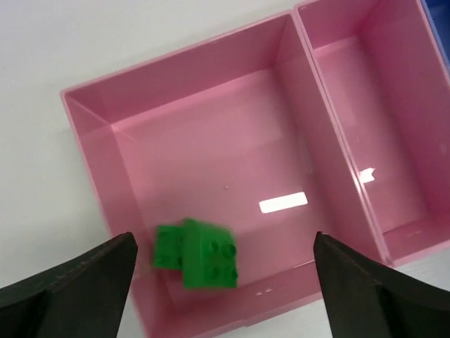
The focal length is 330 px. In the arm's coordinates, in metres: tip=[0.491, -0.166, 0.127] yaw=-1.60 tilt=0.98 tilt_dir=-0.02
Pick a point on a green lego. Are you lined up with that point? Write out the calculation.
Green lego: pixel (210, 251)
Where the gripper would land, going straight down: (230, 239)
Offset right in the image ≈ -0.013 m
Offset up in the image ≈ -0.007 m
Image right, in the arm's axes = (cos(yaw), sin(yaw)) = (cos(-1.60), sin(-1.60)) = (-0.029, -1.000)
Image up, in the arm's axes = (-sin(yaw), cos(yaw)) = (1.000, -0.029)
Move = offset right * image right + offset up * image up = -0.013 * (-0.029, -1.000) + (-0.007) * (1.000, -0.029) = (-0.007, 0.013) m
Target = tip + move = (0.491, -0.166) + (-0.007, 0.013) = (0.484, -0.153) m
Distance to move = sqrt((-0.007)^2 + 0.013^2) = 0.015 m
Lined up (within 0.02 m)? 0.015 < 0.02, so yes
